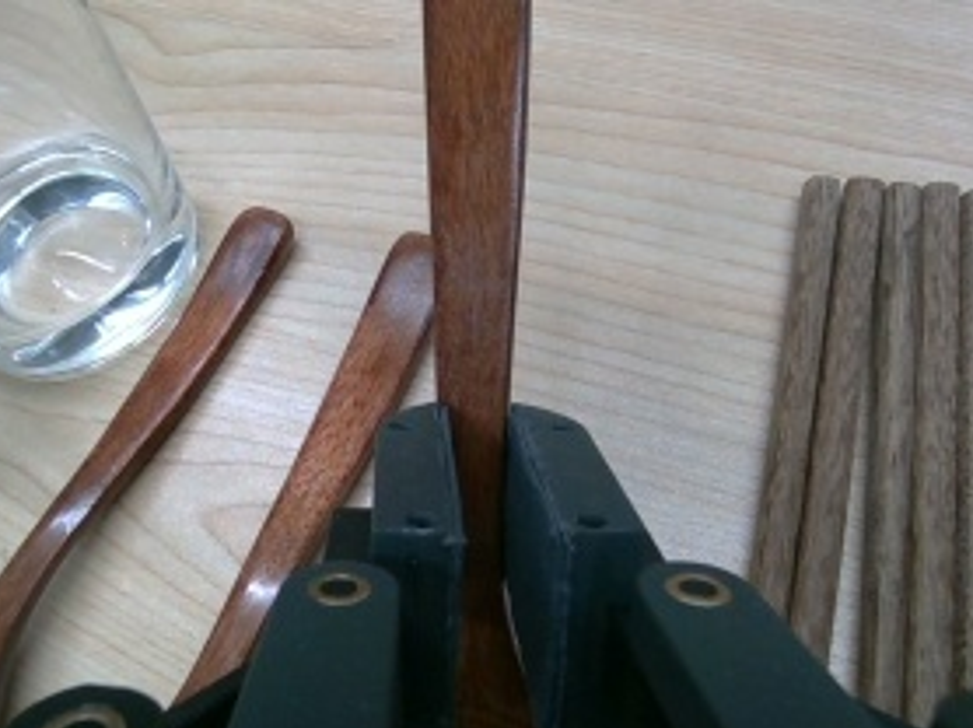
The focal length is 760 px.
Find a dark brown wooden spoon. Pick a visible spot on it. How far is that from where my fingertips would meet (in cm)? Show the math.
Where the fingertips would meet: at (470, 463), depth: about 11.2 cm
Dark brown wooden spoon: at (379, 358), depth: about 15.7 cm
Ahead = object depth - fingertip depth = 15.7 - 11.2 = 4.5 cm
Right of the fingertips: about -1.5 cm
Down from the fingertips: about -1.9 cm
Total distance = sqrt(ahead^2 + right^2 + down^2) = sqrt(4.5^2 + (-1.5)^2 + (-1.9)^2) = 5.1 cm
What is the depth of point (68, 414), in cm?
17.0
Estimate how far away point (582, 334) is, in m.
0.158
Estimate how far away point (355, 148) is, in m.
0.190
